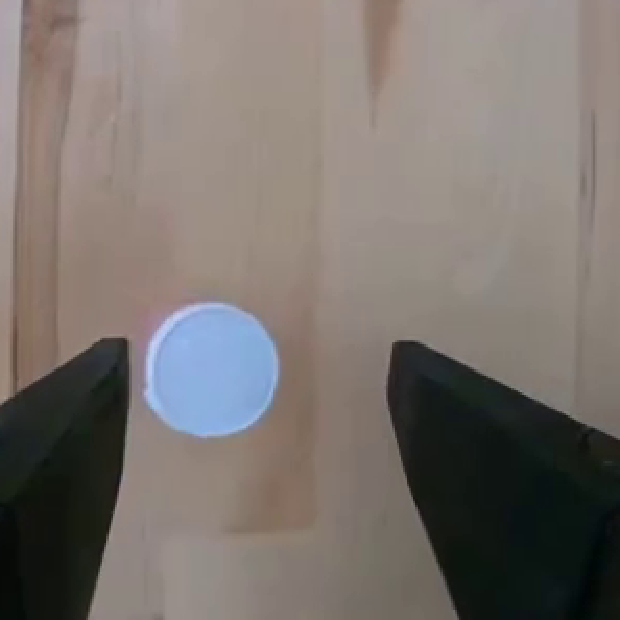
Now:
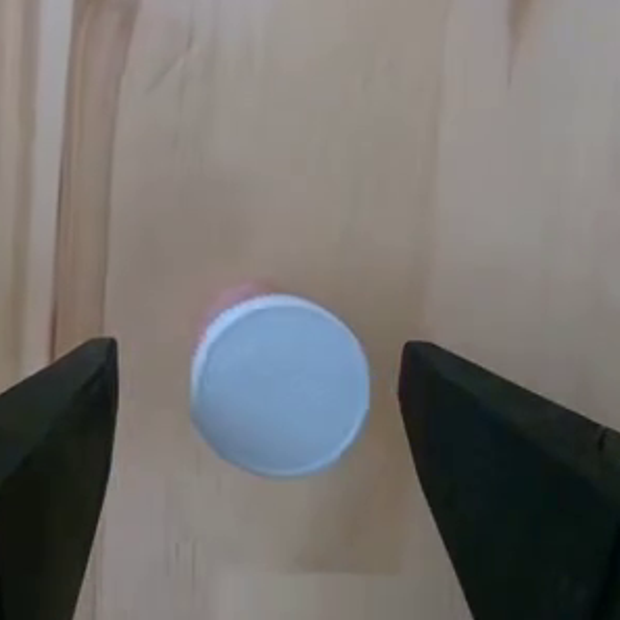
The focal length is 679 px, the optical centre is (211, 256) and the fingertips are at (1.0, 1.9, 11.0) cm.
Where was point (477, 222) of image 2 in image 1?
[355, 233]
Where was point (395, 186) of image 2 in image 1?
[290, 209]
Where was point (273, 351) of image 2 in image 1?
[206, 347]
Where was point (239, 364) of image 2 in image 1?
[183, 356]
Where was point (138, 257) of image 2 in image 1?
[84, 280]
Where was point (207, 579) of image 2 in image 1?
[154, 548]
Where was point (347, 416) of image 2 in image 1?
[261, 395]
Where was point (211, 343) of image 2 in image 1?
[159, 344]
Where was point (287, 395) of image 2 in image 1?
[219, 376]
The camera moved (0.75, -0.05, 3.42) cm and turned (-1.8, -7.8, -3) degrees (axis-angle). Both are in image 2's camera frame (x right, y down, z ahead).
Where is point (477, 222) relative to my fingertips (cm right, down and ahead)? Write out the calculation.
In image 1: (355, 233)
Lens distortion: small
Corrected for the turn = (355, 233) rotated by (1.8, 7.8, 3) degrees = (457, 221)
Disparity in x = 457 − 477 = -20 px
Pixels from centre = 457 − 211 = 246 px
Depth = (focal length × move right − pixels from centre × move ahead) / disparity = (679 × 0.75 − 246 × 3.42) / (-20) = (509.25 − 841.32) / (-20) = -332.07 / (-20) = 16.6 cm
Right of the camera = (x − centre x) × depth / focal length = (477 − 211) × 16.6 / 679 = 6.5 cm
Down from the camera = (y − centre y) × depth / focal length = (222 − 256) × 16.6 / 679 = -0.8 cm
From the fingertips = (right, down, depth) − fingertips = (6.5, -0.8, 16.6) − (1.0, 1.9, 11.0) = (5.5, -2.7, 5.6) cm
Would closing now pinch that exact spot? no
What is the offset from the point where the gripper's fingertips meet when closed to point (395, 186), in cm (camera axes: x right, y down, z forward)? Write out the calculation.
In image 1: (290, 209)
Lens distortion: small
Corrected for the turn = (290, 209) rotated by (1.8, 7.8, 3) degrees = (389, 193)
Disparity in y = 193 − 186 = 7 px, too small to triangulate
Depth ≈ 16.1 cm
Right of the camera = (x − centre x) × depth / focal length = (395 − 211) × 16.1 / 679 = 4.4 cm
Down from the camera = (y − centre y) × depth / focal length = (186 − 256) × 16.1 / 679 = -1.7 cm
From the fingertips = (right, down, depth) − fingertips = (4.4, -1.7, 16.1) − (1.0, 1.9, 11.0) = (3.4, -3.6, 5.1) cm
Would closing now pinch that exact spot? no
